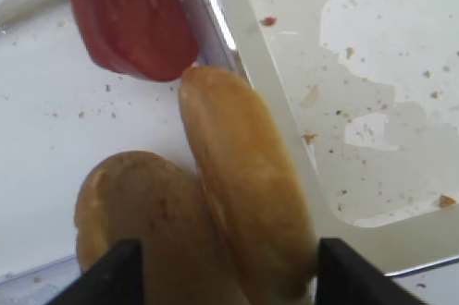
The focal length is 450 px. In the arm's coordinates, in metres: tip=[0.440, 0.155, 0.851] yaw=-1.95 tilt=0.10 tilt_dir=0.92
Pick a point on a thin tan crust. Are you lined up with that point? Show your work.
Thin tan crust: pixel (137, 196)
Where the gripper would land: (231, 272)
Offset right in the picture ≈ -0.029 m
Offset up in the picture ≈ 0.014 m
Picture right, in the arm's axes = (cos(yaw), sin(yaw)) = (cos(-1.95), sin(-1.95)) = (-0.370, -0.929)
Picture up, in the arm's axes = (-sin(yaw), cos(yaw)) = (0.929, -0.370)
Move = offset right × picture right + offset up × picture up = -0.029 × (-0.370, -0.929) + 0.014 × (0.929, -0.370) = (0.024, 0.022) m
Goal = tip + move = (0.440, 0.155) + (0.024, 0.022) = (0.464, 0.177) m
Distance to move = √(0.024² + 0.022²) = 0.033 m
Lined up (within 0.02 m)? 0.033 ≥ 0.02, so no
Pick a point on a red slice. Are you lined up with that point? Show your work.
Red slice: pixel (132, 23)
Where the gripper would land: (231, 272)
Offset right in the picture ≈ -0.032 m
Offset up in the picture ≈ 0.062 m
Picture right, in the arm's axes = (cos(yaw), sin(yaw)) = (cos(-1.95), sin(-1.95)) = (-0.370, -0.929)
Picture up, in the arm's axes = (-sin(yaw), cos(yaw)) = (0.929, -0.370)
Move = offset right × picture right + offset up × picture up = -0.032 × (-0.370, -0.929) + 0.062 × (0.929, -0.370) = (0.069, 0.007) m
Goal = tip + move = (0.440, 0.155) + (0.069, 0.007) = (0.509, 0.162) m
Distance to move = √(0.069² + 0.007²) = 0.069 m
Lined up (within 0.02 m)? 0.069 ≥ 0.02, so no
